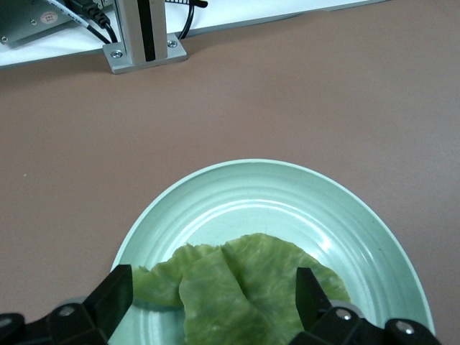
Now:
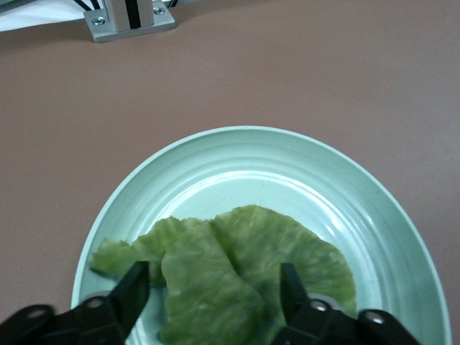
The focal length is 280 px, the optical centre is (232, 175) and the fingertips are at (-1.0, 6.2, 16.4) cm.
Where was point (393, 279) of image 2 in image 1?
[387, 304]
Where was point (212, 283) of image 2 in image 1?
[225, 307]
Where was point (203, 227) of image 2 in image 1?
[216, 255]
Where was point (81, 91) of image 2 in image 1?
[101, 122]
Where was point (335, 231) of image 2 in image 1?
[334, 256]
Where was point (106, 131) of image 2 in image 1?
[124, 160]
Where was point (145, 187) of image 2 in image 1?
[163, 216]
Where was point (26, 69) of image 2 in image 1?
[51, 99]
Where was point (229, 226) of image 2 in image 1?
[238, 252]
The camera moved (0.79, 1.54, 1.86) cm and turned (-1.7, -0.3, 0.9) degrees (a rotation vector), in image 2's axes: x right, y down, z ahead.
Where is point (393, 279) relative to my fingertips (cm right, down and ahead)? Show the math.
In image 1: (387, 304)
Lens distortion: small
Corrected for the turn = (387, 304) rotated by (1.7, 0.3, -0.9) degrees = (389, 292)
Shift in y = 292 − 279 = 13 px
Pixels from centre = 292 − 175 = 117 px
Depth = (focal length × move down − pixels from centre × move ahead) ÷ shift = (280 × 1.54 − 117 × 1.86) ÷ 13 = (431.2 − 217.62) ÷ 13 = 213.58 ÷ 13 = 16.4 cm
Right of the camera ≈ 9.6 cm
Down from the camera ≈ 6.2 cm
From the fingertips = (right, down, depth) − fingertips = (9.6, 6.2, 16.4) − (-1.0, 6.2, 16.4) = (10.6, 0.0, 0.0) cm
Would closing now pinch that exact spot? no
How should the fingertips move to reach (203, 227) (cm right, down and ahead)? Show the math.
In image 1: (216, 255)
Lens distortion: small
Corrected for the turn = (216, 255) rotated by (1.7, 0.3, -0.9) degrees = (219, 246)
Shift in y = 246 − 227 = 19 px
Pixels from centre = 246 − 175 = 71 px
Depth = (focal length × move down − pixels from centre × move ahead) ÷ shift = (280 × 1.54 − 71 × 1.86) ÷ 19 = (431.2 − 132.06) ÷ 19 = 299.14 ÷ 19 = 15.7 cm
Right of the camera = (x − centre x) × depth ÷ focal length = (203 − 232) × 15.7 ÷ 280 = -1.6 cm
Down from the camera = (y − centre y) × depth ÷ focal length = (227 − 175) × 15.7 ÷ 280 = 2.9 cm
From the fingertips = (right, down, depth) − fingertips = (-1.6, 2.9, 15.7) − (-1.0, 6.2, 16.4) = (-0.6, -3.3, -0.7) cm
Would closing now pinch that exact spot? no
